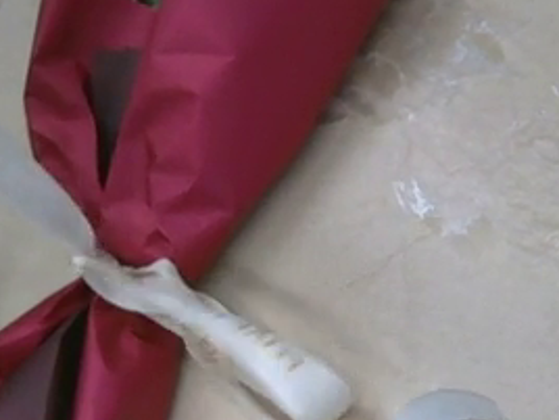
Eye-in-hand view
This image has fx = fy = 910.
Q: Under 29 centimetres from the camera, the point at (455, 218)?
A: no
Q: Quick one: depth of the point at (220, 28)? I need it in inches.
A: It's roughly 16.1 inches from the lens.
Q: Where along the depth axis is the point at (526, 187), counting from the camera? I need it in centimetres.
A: I'd say 40.8 centimetres.
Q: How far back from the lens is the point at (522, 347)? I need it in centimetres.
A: The point at (522, 347) sits about 38.6 centimetres away.
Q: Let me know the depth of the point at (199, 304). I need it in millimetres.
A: That's 424 millimetres.
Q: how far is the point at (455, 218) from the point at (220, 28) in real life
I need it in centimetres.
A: Approximately 13.5 centimetres.
